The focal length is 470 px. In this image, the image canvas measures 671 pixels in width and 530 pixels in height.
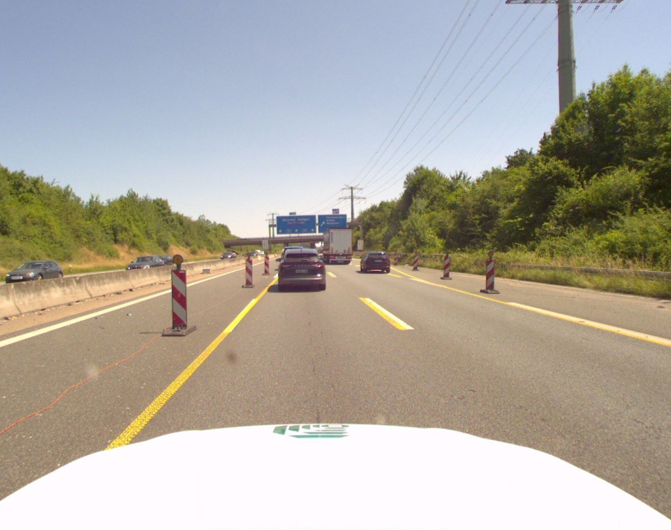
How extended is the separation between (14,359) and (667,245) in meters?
23.2

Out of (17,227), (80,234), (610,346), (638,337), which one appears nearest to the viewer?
(610,346)

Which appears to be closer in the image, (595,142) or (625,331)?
(625,331)

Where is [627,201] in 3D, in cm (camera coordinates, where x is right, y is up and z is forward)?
(1382, 304, 2318)

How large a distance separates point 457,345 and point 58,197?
6750 cm

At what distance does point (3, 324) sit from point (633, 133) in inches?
1314

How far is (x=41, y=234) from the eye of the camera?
52.8 m

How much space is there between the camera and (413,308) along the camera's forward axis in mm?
12416

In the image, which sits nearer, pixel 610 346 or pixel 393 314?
pixel 610 346

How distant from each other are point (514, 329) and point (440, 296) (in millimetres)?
6482

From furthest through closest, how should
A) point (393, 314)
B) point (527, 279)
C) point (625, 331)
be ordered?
point (527, 279) > point (393, 314) > point (625, 331)

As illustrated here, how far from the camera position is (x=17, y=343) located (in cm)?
757

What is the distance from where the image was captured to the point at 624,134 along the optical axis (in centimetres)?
3054

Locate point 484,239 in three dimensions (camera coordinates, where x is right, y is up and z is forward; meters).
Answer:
(12.15, 2.15, 39.48)

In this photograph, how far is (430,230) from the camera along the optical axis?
4691 centimetres

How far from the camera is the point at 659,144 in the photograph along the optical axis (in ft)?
82.9

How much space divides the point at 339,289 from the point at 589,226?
49.3 ft

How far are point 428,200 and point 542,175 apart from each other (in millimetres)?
38806

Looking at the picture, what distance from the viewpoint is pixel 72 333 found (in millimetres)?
8604

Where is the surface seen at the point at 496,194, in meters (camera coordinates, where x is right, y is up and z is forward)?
(13.31, 5.88, 39.82)

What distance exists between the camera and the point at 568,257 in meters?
23.0

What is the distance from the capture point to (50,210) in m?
59.7

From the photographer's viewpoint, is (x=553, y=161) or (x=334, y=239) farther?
(x=334, y=239)
